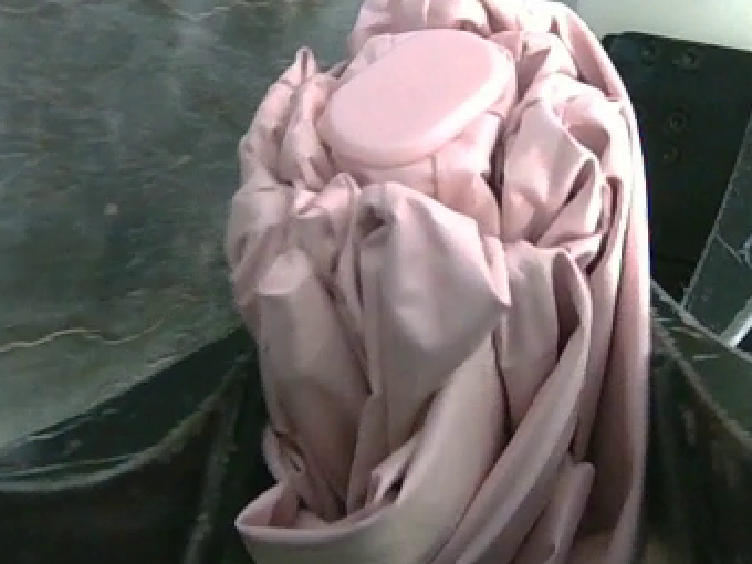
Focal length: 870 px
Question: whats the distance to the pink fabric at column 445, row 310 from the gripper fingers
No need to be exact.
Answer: 0.06 metres

